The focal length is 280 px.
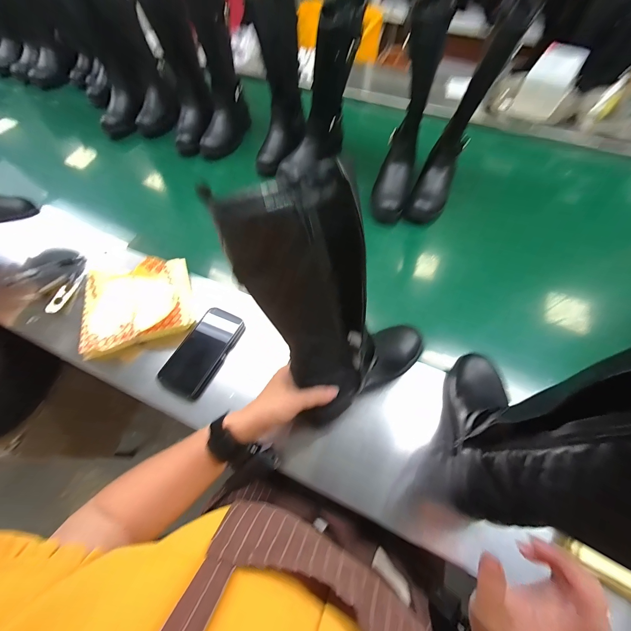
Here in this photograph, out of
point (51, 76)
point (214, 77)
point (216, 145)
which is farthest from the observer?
point (51, 76)

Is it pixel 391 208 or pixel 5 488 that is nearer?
pixel 391 208

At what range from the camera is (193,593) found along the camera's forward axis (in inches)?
7.38

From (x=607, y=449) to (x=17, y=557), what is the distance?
404 millimetres

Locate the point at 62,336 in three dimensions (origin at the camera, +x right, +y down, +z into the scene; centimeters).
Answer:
(-52.6, 4.5, 57.7)

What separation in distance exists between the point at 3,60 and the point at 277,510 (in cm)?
199.8

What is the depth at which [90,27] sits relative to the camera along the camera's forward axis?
0.808 m

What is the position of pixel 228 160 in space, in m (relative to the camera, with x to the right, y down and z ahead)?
(-0.271, -0.487, 0.870)

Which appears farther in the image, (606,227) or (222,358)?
(606,227)

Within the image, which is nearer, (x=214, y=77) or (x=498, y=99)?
(x=214, y=77)

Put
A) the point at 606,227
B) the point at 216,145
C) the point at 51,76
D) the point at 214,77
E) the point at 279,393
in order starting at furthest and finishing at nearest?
1. the point at 51,76
2. the point at 606,227
3. the point at 216,145
4. the point at 214,77
5. the point at 279,393

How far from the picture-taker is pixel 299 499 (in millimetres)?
412

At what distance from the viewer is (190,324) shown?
0.514 meters

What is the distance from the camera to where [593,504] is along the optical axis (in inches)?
7.66

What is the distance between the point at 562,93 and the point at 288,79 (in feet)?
2.563

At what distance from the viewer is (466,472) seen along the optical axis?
369 millimetres

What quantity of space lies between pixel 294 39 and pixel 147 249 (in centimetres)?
149.1

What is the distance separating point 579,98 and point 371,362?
106.8 cm

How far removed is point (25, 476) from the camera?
3.653ft

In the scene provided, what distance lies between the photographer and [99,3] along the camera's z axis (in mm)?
760

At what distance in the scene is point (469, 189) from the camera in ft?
3.967

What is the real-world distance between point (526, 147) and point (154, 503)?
4.820 feet

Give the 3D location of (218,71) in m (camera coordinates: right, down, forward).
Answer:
(-0.257, -0.646, 0.736)
